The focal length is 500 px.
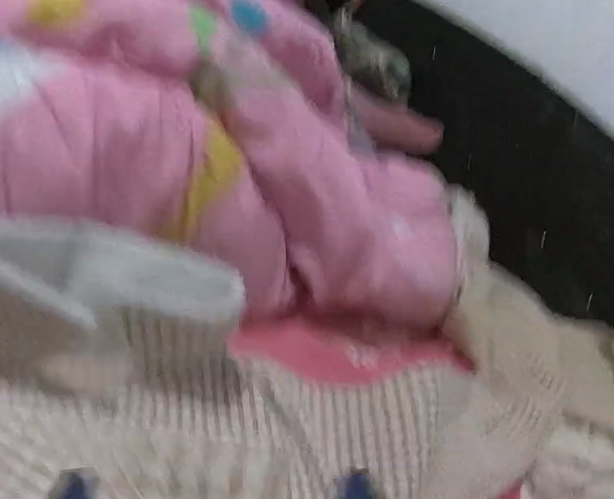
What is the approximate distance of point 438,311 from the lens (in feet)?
2.105

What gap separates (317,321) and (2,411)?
0.376 metres

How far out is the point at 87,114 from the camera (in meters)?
0.350

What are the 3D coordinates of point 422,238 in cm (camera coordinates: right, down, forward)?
(15.5, -1.8, 65.7)

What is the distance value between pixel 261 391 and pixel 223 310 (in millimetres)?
134

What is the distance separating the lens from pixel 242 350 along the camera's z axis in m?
0.486

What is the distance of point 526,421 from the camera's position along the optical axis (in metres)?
0.607

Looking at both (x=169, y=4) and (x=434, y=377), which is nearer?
(x=169, y=4)

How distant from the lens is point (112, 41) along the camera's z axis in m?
0.408

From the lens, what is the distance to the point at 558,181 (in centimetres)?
91.8

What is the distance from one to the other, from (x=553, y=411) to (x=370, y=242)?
36.8 centimetres

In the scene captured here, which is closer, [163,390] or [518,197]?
[163,390]

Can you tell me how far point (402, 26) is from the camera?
1.305 m

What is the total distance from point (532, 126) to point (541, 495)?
29.11 inches

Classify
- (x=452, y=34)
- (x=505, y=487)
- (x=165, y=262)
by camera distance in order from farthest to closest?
(x=452, y=34) > (x=505, y=487) > (x=165, y=262)

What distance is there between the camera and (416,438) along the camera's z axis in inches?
19.85

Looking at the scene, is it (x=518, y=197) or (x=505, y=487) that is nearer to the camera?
(x=505, y=487)

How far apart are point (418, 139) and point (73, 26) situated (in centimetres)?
85.4

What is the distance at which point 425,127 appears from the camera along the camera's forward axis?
1.170 meters

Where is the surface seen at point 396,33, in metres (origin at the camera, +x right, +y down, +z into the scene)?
(0.274, -0.620, 1.318)

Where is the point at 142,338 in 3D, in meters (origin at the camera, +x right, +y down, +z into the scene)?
(-0.117, 0.062, 0.338)

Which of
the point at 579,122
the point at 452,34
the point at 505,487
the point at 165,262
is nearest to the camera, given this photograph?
the point at 165,262

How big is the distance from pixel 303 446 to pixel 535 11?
3.949 ft
